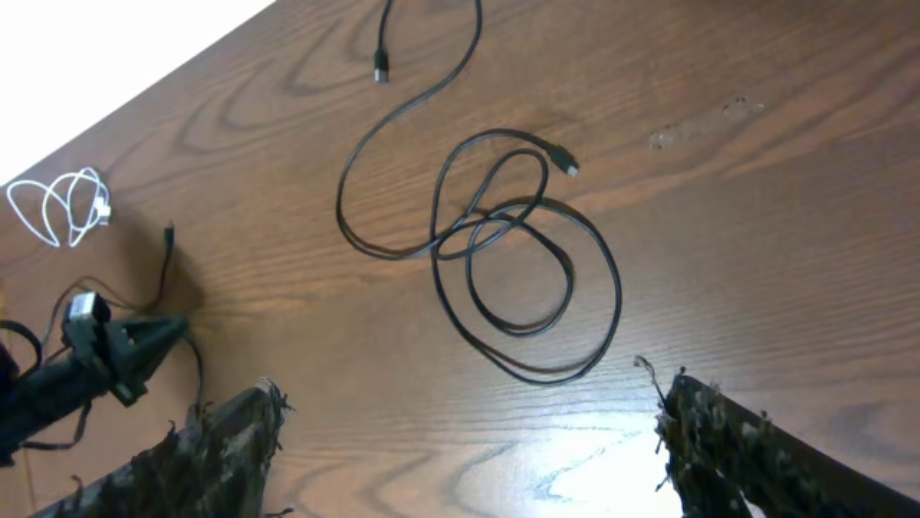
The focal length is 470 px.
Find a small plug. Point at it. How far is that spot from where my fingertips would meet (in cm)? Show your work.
Where the fingertips would meet: at (454, 428), depth ~ 9.5 cm
Small plug: at (564, 158), depth ~ 40.2 cm
Forward = object depth - fingertip depth = 40.2 - 9.5 = 30.7 cm
Right of the fingertips ~ 9.4 cm
Down from the fingertips ~ -11.9 cm
Total distance = sqrt(forward**2 + right**2 + down**2) = sqrt(30.7**2 + 9.4**2 + (-11.9)**2) = 34.2 cm
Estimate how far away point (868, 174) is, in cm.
31.8
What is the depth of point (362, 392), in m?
0.496
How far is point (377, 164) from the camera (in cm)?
48.3
